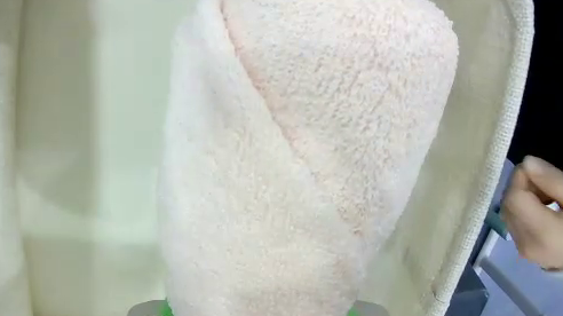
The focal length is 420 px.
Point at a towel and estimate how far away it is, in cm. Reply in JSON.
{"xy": [314, 70], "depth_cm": 7.4}
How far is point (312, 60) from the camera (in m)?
0.07
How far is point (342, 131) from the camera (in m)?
0.08
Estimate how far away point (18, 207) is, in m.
0.22
